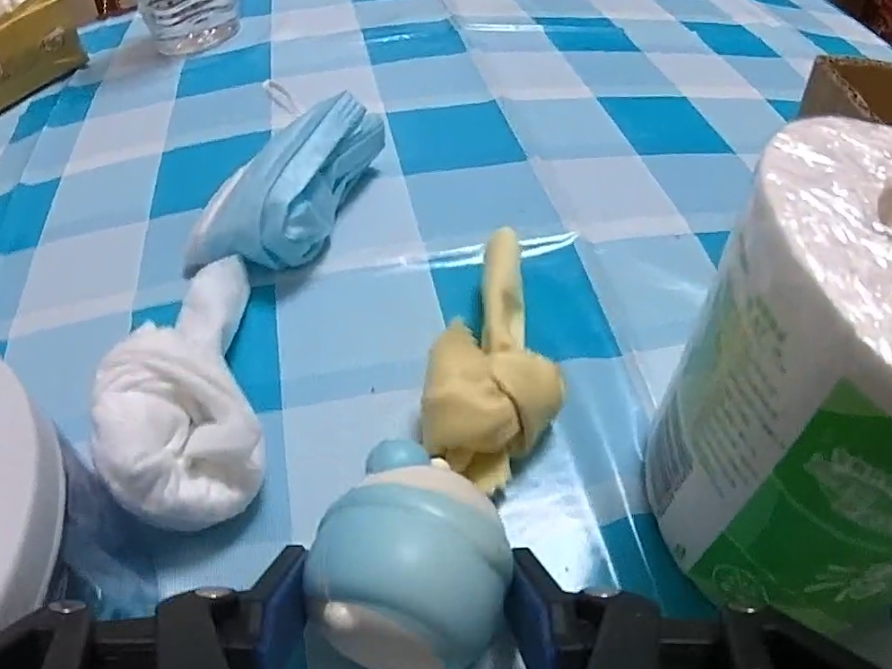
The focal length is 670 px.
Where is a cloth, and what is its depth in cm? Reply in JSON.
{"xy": [175, 426], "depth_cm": 17.2}
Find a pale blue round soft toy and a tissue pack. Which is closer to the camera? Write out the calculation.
Pale blue round soft toy: pixel (409, 560), depth ≈ 12.2 cm
Tissue pack: pixel (30, 46), depth ≈ 34.0 cm
Depths: 12.2 < 34.0
Answer: pale blue round soft toy
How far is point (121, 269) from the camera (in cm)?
25.1
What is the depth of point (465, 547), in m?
0.13
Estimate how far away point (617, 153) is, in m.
0.28
